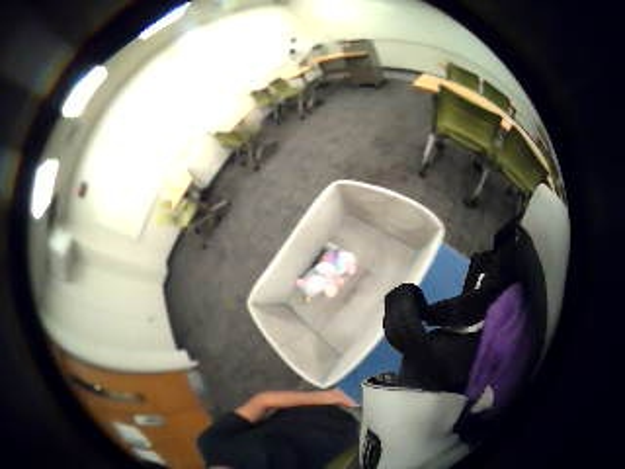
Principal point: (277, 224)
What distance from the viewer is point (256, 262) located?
1426 millimetres

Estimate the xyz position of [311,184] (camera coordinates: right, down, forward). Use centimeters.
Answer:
(33.8, -39.9, 146.9)

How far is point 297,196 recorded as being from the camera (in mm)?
1496

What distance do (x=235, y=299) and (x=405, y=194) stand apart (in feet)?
5.916

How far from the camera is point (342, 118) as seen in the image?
65.23 inches

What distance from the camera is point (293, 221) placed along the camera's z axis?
1399 millimetres

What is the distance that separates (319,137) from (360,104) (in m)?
0.924

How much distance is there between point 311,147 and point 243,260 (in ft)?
5.012

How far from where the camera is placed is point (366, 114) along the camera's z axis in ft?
4.895

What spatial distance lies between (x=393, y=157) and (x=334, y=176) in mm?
614

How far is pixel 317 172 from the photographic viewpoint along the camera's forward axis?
149.1 centimetres

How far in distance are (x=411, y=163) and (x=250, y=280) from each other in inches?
72.88

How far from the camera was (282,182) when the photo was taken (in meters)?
1.680

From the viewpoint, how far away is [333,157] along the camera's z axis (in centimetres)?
147.2

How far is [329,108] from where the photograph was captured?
74.37 inches

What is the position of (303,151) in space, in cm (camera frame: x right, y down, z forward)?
(31.6, -89.2, 172.2)

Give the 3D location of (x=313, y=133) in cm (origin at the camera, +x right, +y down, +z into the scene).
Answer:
(47.1, -119.9, 178.4)
